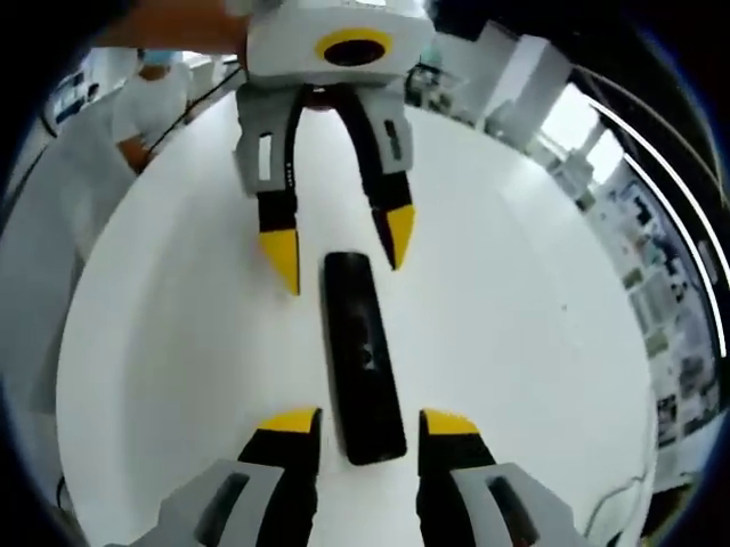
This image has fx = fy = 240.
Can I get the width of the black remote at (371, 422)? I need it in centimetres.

around 3.7 centimetres

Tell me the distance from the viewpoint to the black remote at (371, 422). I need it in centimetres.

around 13.2 centimetres

